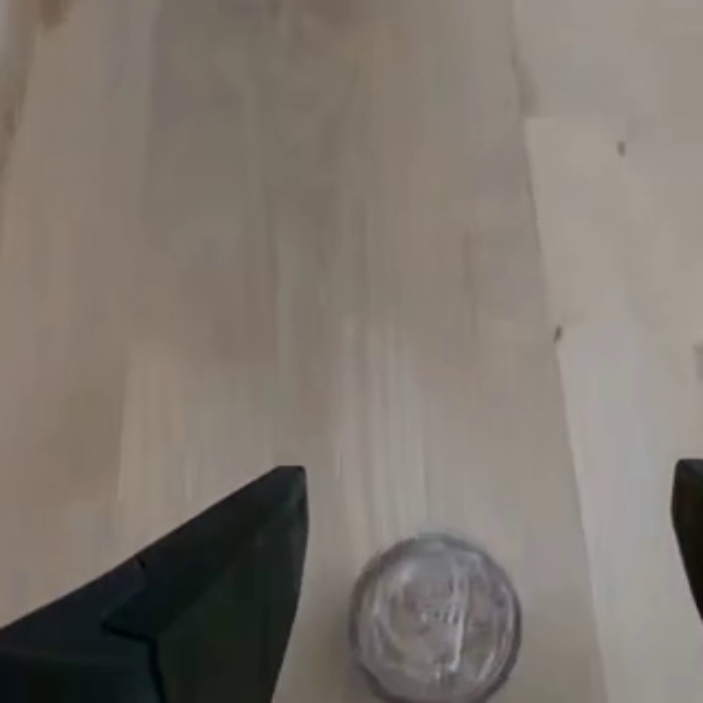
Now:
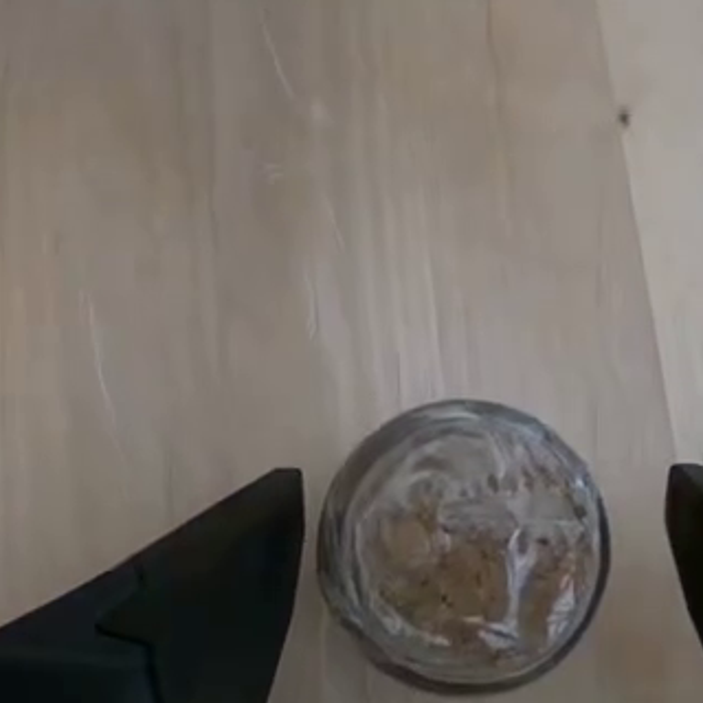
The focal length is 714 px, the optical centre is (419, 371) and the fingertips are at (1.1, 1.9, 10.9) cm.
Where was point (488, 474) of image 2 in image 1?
[448, 580]
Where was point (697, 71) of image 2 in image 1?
[610, 302]
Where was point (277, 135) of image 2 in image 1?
[321, 343]
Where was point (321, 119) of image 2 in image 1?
[351, 332]
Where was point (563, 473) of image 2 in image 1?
[492, 582]
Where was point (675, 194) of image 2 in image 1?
[593, 388]
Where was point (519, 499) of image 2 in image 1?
[465, 596]
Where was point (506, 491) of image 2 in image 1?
[458, 590]
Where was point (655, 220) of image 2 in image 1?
[578, 406]
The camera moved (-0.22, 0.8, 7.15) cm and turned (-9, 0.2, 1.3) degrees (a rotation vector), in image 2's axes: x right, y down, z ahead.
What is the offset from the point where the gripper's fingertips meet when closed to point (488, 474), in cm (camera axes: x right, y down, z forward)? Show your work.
Same point in image 1: (448, 580)
Lens distortion: small
With the camera's turn undone = (448, 580) rotated by (9, -0.2, -1.3) degrees = (448, 462)
Shift in x = 448 - 488 = -40 px
Pixels from centre = 448 - 419 = 29 px
Depth = (focal length × move right - pixels from centre × move ahead) / shift = (714 × (-0.22) - 29 × 7.15) / (-40) = (-157.08 - 207.35) / (-40) = -364.43 / (-40) = 9.1 cm
Right of the camera = (x - centre x) × depth / focal length = (488 - 419) × 9.1 / 714 = 0.9 cm
Down from the camera = (y - centre y) × depth / focal length = (474 - 371) × 9.1 / 714 = 1.3 cm
From the fingertips = (right, down, depth) - fingertips = (0.9, 1.3, 9.1) - (1.1, 1.9, 10.9) = (-0.2, -0.6, -1.8) cm
If I closed now, would that point be between the fingertips? maybe
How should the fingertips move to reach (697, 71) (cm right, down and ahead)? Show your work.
Same point in image 1: (610, 302)
Lens distortion: small
With the camera's turn undone = (610, 302) rotated by (9, -0.2, -1.3) degrees = (610, 182)
Shift in y = 182 - 71 = 111 px
Pixels from centre = 182 - 371 = -189 px
Depth = (focal length × move down - pixels from centre × move ahead) / shift = (714 × 0.8 - (-189) × 7.15) / 111 = (571.2 - (-1351.35)) / 111 = 1922.55 / 111 = 17.3 cm
Right of the camera = (x - centre x) × depth / focal length = (697 - 419) × 17.3 / 714 = 6.7 cm
Down from the camera = (y - centre y) × depth / focal length = (71 - 371) × 17.3 / 714 = -7.3 cm
From the fingertips = (right, down, depth) - fingertips = (6.7, -7.3, 17.3) - (1.1, 1.9, 10.9) = (5.6, -9.2, 6.4) cm
If I closed now, would that point be between the fingertips? no
